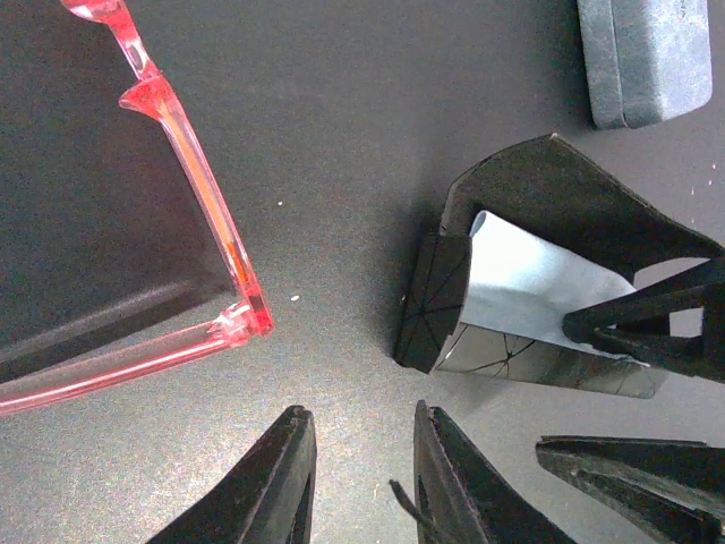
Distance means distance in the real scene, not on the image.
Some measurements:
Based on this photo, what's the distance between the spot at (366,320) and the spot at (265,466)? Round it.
11 cm
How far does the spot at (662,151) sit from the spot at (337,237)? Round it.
25 cm
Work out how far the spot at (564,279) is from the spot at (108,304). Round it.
19 cm
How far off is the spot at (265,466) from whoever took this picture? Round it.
7 cm
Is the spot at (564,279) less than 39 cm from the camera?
Yep
